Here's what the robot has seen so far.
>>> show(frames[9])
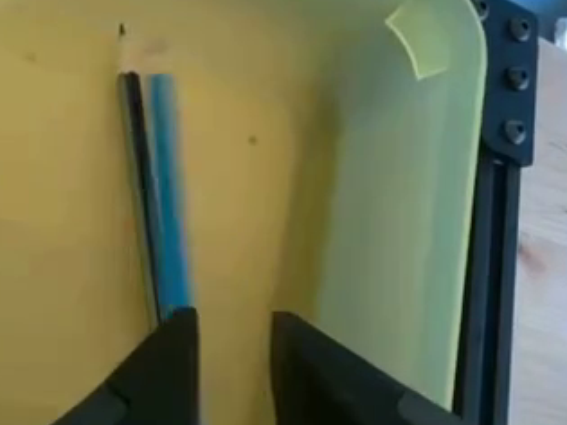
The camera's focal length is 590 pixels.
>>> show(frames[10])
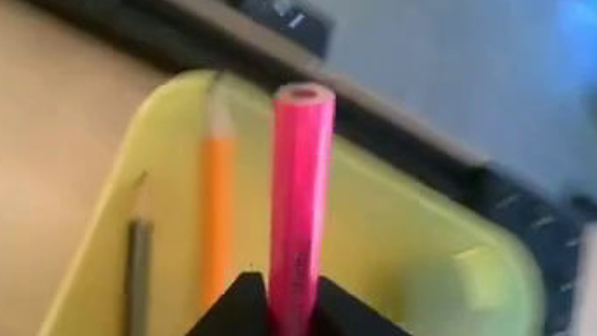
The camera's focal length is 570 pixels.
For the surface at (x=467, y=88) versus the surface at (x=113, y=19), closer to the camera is the surface at (x=113, y=19).
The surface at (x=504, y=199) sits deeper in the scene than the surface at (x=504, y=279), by 4.9 centimetres.
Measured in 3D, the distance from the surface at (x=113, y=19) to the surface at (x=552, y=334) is 20.1 centimetres.
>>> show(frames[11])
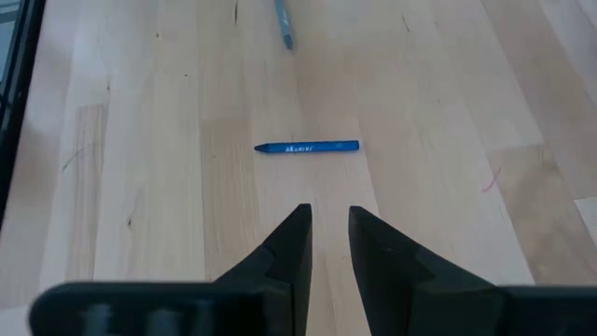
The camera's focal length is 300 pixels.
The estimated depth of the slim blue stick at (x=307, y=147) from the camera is 25.2 centimetres.
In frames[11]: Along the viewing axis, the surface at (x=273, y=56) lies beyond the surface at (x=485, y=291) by 24.8 centimetres.
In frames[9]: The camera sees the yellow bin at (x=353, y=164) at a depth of 18.2 centimetres.
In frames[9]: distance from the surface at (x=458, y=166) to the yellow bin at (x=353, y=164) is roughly 3.8 centimetres
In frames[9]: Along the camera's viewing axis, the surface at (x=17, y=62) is 15.6 centimetres out.
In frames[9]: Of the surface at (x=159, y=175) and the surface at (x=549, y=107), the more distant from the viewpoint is the surface at (x=549, y=107).
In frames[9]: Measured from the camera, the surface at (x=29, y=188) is 14.9 centimetres away.
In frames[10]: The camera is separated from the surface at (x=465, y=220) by 16.6 centimetres.
